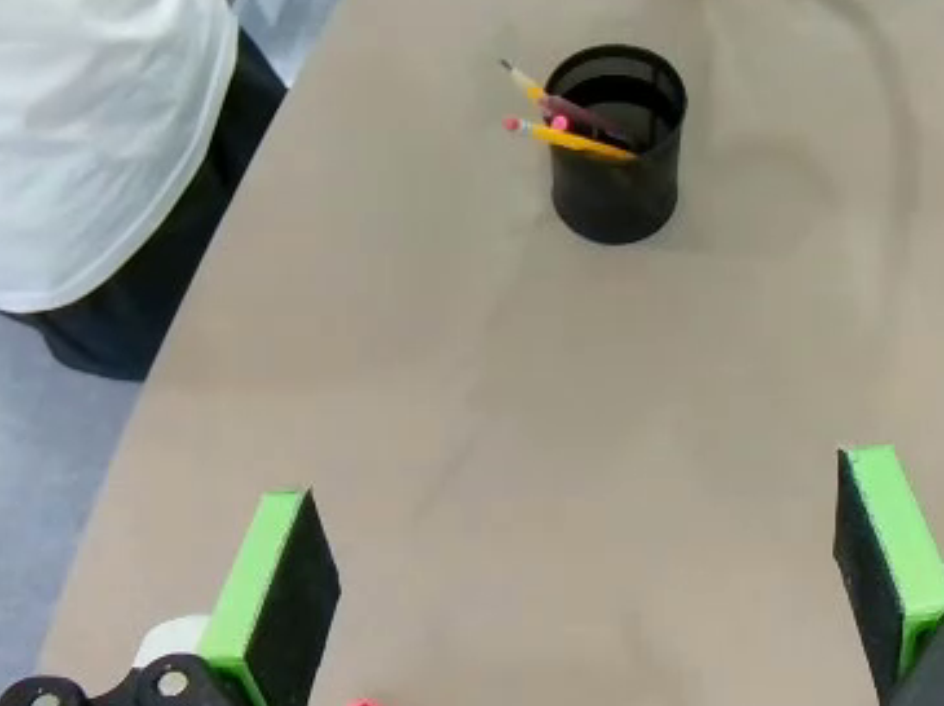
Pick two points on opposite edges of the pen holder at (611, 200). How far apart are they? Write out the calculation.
Real size ≈ 12.4 cm
Opposite edges: (616, 45), (616, 244)
Size in pixels = 244 - 45 = 199 px
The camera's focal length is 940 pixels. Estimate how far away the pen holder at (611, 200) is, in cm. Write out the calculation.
Depth = focal length × real size / size in pixels = 940 × 12.4 / 199 = 58.6 cm
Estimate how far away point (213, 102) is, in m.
0.764
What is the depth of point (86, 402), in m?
1.544
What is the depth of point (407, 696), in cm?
47.0
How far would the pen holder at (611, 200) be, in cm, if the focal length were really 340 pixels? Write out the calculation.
Depth = focal length × real size / size in pixels = 340 × 12.4 / 199 = 21.2 cm
